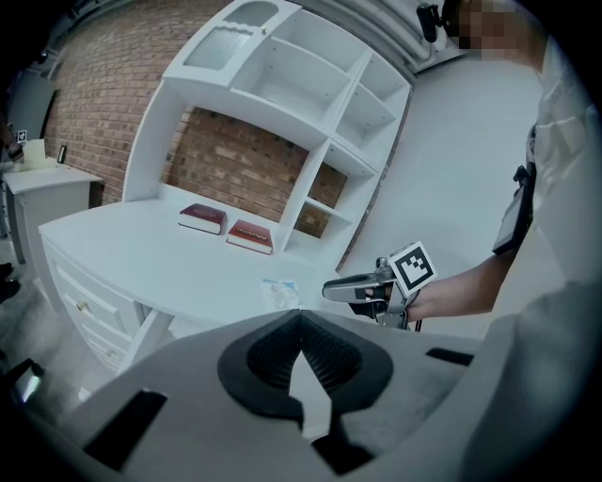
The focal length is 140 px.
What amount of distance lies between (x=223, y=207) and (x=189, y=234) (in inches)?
12.00

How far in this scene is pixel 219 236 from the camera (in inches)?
19.34

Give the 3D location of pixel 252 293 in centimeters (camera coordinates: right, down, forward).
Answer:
(-10.9, 12.1, 30.5)

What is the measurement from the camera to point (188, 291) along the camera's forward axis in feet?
0.724

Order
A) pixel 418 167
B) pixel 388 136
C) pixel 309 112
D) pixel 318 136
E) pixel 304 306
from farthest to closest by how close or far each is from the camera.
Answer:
pixel 418 167 > pixel 309 112 > pixel 388 136 > pixel 318 136 > pixel 304 306

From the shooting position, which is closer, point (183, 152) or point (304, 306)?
point (304, 306)

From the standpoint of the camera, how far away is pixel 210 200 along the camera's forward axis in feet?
2.083

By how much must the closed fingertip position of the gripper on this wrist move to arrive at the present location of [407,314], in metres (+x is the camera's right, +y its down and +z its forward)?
(0.184, 0.079, 0.091)

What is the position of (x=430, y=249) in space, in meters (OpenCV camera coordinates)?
(0.640, 0.046, 0.556)

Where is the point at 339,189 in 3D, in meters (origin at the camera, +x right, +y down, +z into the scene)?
(0.252, -0.332, 0.877)

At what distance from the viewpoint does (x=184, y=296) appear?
0.207 m

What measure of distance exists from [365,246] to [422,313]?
81.2 cm

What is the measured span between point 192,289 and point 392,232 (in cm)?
96.8

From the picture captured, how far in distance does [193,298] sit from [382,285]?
333mm

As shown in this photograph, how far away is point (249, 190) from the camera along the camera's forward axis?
0.744 metres

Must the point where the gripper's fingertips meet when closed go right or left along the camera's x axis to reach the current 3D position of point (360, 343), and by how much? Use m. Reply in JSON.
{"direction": "right", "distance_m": 0.021}

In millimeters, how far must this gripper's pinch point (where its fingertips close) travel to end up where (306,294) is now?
299

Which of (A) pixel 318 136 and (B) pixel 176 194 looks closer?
(A) pixel 318 136

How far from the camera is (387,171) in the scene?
91.6 centimetres

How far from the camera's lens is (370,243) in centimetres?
92.6

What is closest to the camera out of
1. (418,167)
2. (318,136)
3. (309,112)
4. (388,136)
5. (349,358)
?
(349,358)

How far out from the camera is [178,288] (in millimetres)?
212

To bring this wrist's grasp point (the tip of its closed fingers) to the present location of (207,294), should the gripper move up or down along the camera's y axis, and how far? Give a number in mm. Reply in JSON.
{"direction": "down", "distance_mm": 52}

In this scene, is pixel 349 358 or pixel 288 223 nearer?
pixel 349 358

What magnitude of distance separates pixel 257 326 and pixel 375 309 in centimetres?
24.1

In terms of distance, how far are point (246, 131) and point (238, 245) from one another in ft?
2.044

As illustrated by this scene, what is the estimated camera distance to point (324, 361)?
0.071 metres
